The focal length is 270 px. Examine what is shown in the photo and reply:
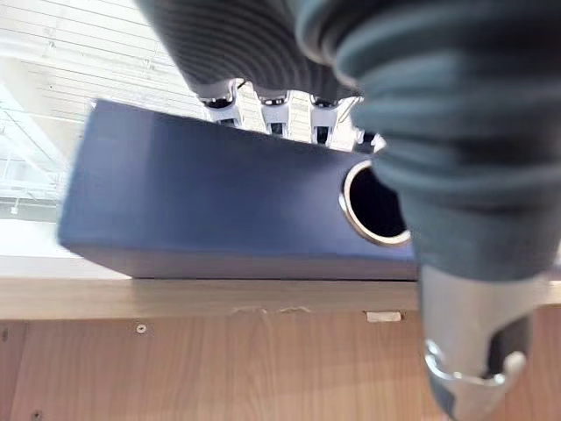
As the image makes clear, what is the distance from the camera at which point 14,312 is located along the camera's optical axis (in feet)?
0.32

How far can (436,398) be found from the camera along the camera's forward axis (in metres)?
0.09

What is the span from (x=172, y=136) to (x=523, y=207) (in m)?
0.10

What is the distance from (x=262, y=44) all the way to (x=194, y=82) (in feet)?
0.11

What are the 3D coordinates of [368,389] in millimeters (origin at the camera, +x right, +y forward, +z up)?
(116, 383, -227)

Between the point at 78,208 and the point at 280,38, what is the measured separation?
7.2cm

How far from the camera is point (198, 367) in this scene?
33.7 cm

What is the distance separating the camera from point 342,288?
0.451ft

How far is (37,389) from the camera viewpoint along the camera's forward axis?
28.7 centimetres

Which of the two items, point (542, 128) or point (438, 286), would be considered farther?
point (438, 286)

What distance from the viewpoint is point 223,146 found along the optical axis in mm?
99

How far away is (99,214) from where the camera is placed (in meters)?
0.08

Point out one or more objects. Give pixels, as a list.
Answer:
- folder (210,201)

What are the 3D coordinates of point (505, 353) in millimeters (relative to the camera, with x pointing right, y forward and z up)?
(57, 71, -33)

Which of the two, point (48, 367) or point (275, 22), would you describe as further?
point (48, 367)

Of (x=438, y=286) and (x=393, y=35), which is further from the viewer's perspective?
(x=438, y=286)

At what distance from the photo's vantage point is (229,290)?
0.12m

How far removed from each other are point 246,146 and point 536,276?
91mm
